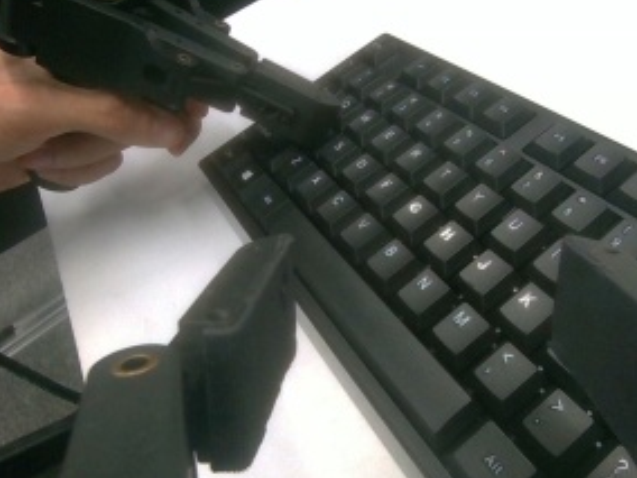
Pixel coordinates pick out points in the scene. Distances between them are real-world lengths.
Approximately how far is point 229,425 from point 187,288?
0.165m

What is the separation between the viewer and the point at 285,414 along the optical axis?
17.3 cm

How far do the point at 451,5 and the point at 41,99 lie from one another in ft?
0.775

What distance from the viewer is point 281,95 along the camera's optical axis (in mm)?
216

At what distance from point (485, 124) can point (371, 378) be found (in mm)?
115

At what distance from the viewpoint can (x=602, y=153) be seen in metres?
0.162

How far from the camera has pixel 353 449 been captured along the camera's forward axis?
157mm

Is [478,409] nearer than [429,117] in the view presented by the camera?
Yes

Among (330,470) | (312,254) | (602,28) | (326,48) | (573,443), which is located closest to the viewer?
(573,443)

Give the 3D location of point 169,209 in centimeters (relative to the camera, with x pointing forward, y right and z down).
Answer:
(27.0, -7.8, -1.6)

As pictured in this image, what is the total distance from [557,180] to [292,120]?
11.7 cm

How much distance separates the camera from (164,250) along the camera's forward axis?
9.88 inches

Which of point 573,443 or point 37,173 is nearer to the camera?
point 573,443

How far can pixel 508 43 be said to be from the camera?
25.9 centimetres

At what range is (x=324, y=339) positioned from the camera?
169mm

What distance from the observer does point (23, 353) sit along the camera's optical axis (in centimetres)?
120.7

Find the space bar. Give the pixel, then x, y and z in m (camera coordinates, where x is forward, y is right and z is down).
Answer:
[382,342], at (0.156, 0.021, 0.033)

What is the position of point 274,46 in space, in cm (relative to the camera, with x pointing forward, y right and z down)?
(34.7, -3.0, -13.5)
